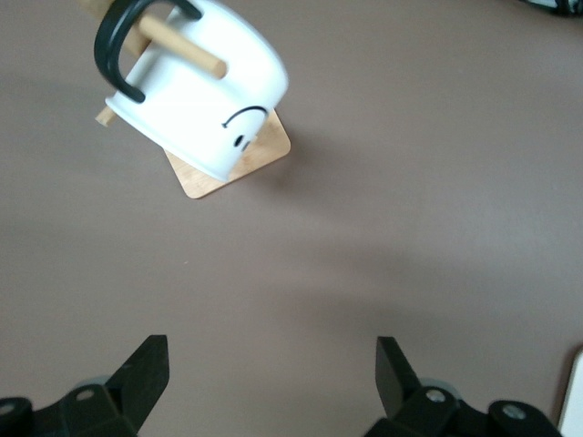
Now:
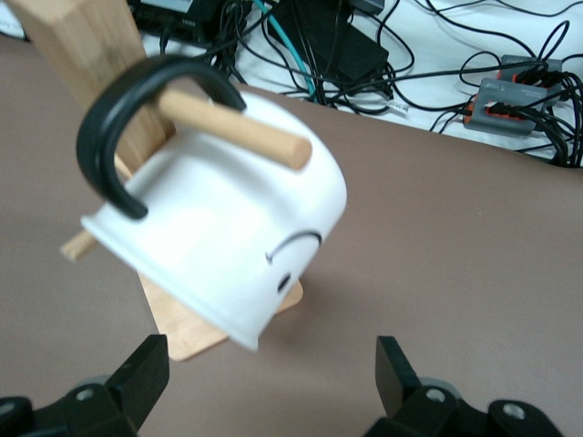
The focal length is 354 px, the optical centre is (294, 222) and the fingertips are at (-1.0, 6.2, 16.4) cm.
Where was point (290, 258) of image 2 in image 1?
[242, 125]
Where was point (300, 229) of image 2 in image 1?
[246, 106]
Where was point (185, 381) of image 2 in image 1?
[202, 213]
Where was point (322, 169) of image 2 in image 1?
[263, 63]
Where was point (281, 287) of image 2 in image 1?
[236, 143]
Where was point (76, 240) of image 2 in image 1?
[104, 112]
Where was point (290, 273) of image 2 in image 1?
[243, 134]
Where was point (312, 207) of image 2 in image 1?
[256, 90]
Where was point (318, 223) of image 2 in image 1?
[262, 101]
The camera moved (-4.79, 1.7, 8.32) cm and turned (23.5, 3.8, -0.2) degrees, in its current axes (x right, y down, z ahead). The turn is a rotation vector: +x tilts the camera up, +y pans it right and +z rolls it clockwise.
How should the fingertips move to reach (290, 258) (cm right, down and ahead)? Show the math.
In image 1: (242, 125)
Lens distortion: small
Without the rotation = (242, 125) rotated by (-23.5, -3.8, 0.2) degrees = (219, 272)
Disparity in x = 219 − 290 = -71 px
Pixels from centre = 219 − 294 = -75 px
Depth = (focal length × move right − pixels from centre × move ahead) / disparity = (354 × (-4.79) − (-75) × 8.32) / (-71) = (-1695.66 − (-624)) / (-71) = -1071.66 / (-71) = 15.1 cm
Right of the camera = (x − centre x) × depth / focal length = (290 − 294) × 15.1 / 354 = -0.2 cm
Down from the camera = (y − centre y) × depth / focal length = (258 − 222) × 15.1 / 354 = 1.5 cm
Offset = (right, down, depth) − fingertips = (-0.2, 1.5, 15.1) − (-1.0, 6.2, 16.4) = (0.8, -4.7, -1.3) cm
If I closed now, would that point be between the fingertips? no
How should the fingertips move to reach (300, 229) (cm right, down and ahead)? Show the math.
In image 1: (246, 106)
Lens distortion: small
Without the rotation = (246, 106) rotated by (-23.5, -3.8, 0.2) degrees = (224, 255)
Disparity in x = 224 − 300 = -76 px
Pixels from centre = 224 − 294 = -70 px
Depth = (focal length × move right − pixels from centre × move ahead) / disparity = (354 × (-4.79) − (-70) × 8.32) / (-76) = (-1695.66 − (-582.4)) / (-76) = -1113.26 / (-76) = 14.6 cm
Right of the camera = (x − centre x) × depth / focal length = (300 − 294) × 14.6 / 354 = 0.2 cm
Down from the camera = (y − centre y) × depth / focal length = (229 − 222) × 14.6 / 354 = 0.3 cm
Offset = (right, down, depth) − fingertips = (0.2, 0.3, 14.6) − (-1.0, 6.2, 16.4) = (1.2, -5.9, -1.8) cm
If I closed now, would that point be between the fingertips? no
